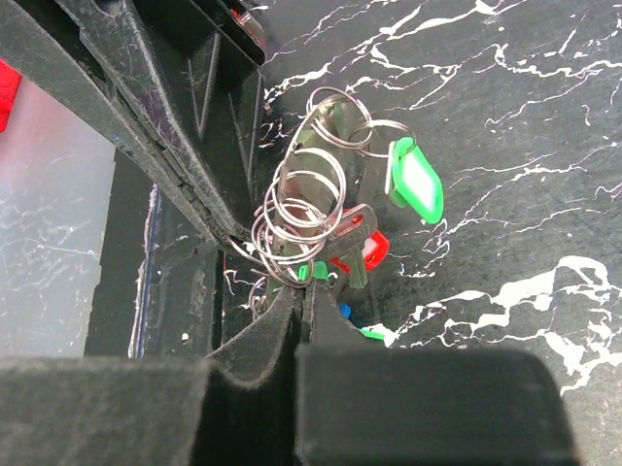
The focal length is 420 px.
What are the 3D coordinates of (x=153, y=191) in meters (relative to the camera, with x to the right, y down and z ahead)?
(-0.131, -0.034, 0.355)

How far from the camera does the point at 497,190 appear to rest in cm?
22.2

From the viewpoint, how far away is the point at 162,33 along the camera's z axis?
14.9 cm

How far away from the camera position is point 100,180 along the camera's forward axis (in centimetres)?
40.0

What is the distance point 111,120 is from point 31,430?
4.75 inches

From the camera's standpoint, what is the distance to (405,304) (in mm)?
222

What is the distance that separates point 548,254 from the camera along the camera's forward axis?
19.9 cm

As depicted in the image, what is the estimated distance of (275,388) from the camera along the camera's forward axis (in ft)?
0.22

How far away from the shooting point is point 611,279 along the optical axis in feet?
0.60

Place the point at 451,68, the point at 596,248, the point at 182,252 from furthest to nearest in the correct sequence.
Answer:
the point at 182,252
the point at 451,68
the point at 596,248

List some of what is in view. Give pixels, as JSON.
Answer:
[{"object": "red-tagged key", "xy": [370, 250]}, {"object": "green-tagged key", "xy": [415, 179]}, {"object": "keyring", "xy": [297, 218]}]

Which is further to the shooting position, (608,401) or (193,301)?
(193,301)

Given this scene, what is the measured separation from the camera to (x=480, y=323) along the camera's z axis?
0.660 feet

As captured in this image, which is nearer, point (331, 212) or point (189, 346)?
point (331, 212)

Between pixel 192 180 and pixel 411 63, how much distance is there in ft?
0.68

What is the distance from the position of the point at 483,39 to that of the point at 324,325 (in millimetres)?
245

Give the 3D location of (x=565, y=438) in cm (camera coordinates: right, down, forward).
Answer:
(1.8, 1.5, 2.9)
